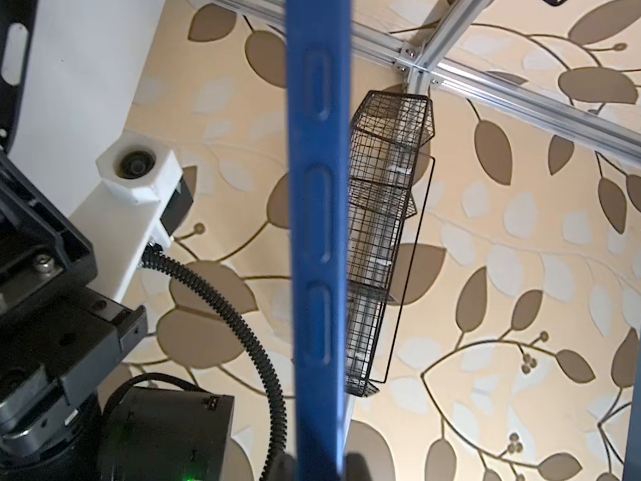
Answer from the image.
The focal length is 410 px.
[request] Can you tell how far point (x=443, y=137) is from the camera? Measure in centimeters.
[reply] 71.4 centimeters
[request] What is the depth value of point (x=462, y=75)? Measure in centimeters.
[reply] 70.1 centimeters
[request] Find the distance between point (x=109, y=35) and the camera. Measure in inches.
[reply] 18.0 inches
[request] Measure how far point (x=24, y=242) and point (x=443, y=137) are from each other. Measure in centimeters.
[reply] 66.9 centimeters
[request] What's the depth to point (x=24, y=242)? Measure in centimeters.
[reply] 15.5 centimeters
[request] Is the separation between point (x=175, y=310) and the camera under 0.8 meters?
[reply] Yes
